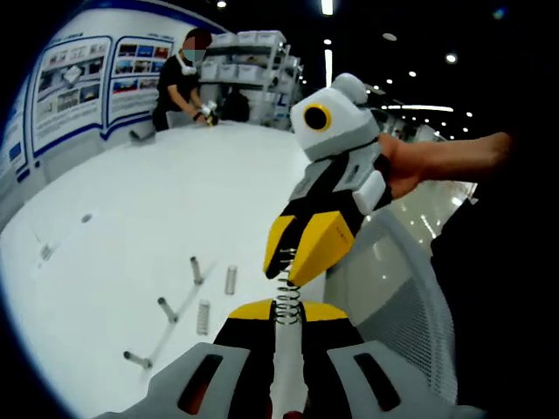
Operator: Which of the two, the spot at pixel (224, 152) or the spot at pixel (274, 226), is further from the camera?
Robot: Of the pair the spot at pixel (224, 152) and the spot at pixel (274, 226), the one farther out is the spot at pixel (224, 152).
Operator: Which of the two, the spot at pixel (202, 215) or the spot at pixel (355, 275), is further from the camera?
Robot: Of the pair the spot at pixel (202, 215) and the spot at pixel (355, 275), the one farther out is the spot at pixel (202, 215).
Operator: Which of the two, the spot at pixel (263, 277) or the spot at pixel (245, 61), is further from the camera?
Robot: Of the pair the spot at pixel (263, 277) and the spot at pixel (245, 61), the one farther out is the spot at pixel (245, 61).
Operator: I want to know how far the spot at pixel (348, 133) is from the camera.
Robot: Relative to the camera, the spot at pixel (348, 133) sits at a depth of 0.141 m.
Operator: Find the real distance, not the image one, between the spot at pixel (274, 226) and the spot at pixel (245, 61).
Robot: As the crow flies, the spot at pixel (274, 226) to the spot at pixel (245, 61) is 3.968 m.
